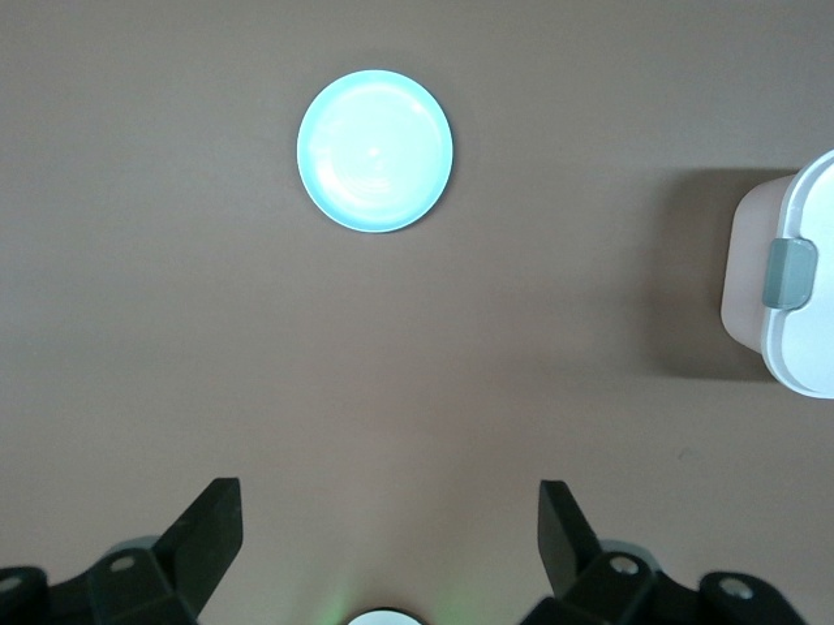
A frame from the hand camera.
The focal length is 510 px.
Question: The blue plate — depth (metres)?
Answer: 0.604m

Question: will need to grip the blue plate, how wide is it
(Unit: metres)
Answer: 0.187m

